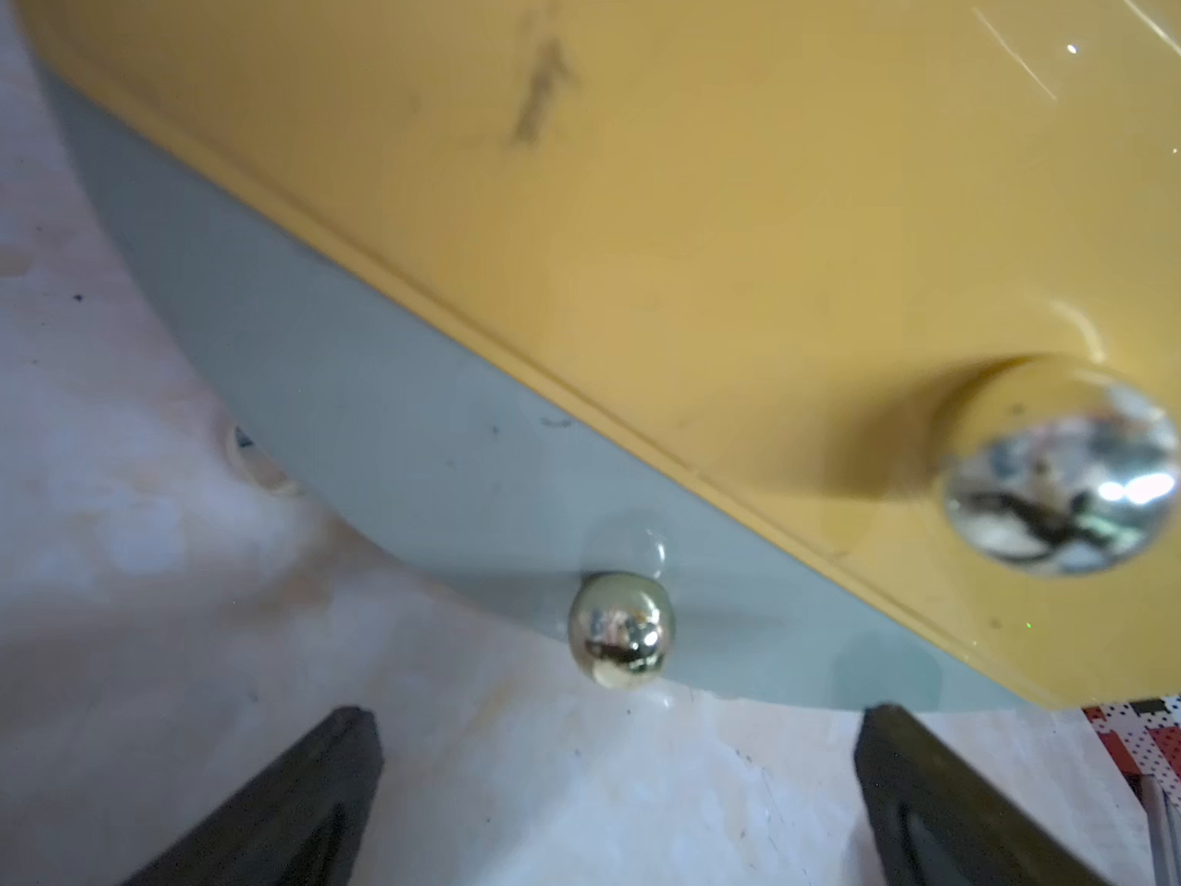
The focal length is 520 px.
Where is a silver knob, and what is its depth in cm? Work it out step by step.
Position in the image: (1060, 450)
Endpoints: (1060, 359), (1060, 574)
Apparent span = 574 - 359 = 215 px
True span: about 2.2 cm
Distance from the camera = focal length * true span / apparent span = 520 * 2.2 / 215 = 5.3 cm
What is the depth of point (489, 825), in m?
0.13
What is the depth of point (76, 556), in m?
0.11
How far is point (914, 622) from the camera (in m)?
0.09
